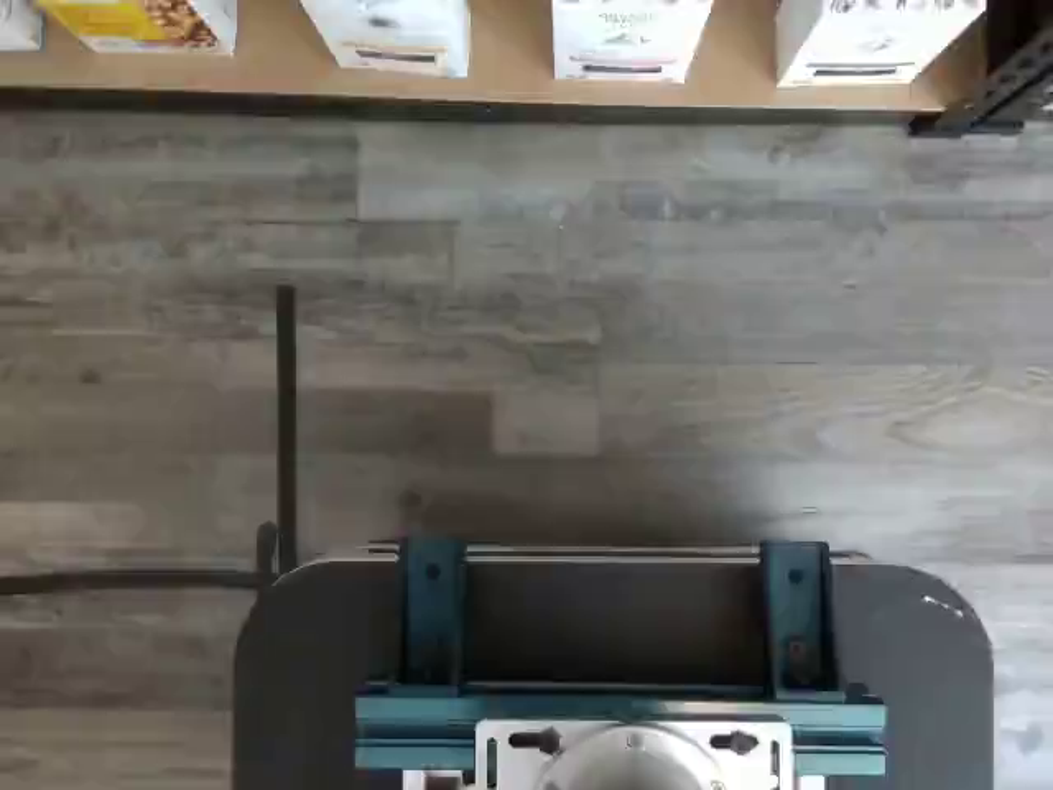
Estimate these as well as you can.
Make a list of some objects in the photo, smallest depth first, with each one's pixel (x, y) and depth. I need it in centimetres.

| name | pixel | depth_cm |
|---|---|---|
| white box | [818, 41] | 78.9 |
| white box | [617, 40] | 80.5 |
| black metal shelf | [1017, 89] | 82.0 |

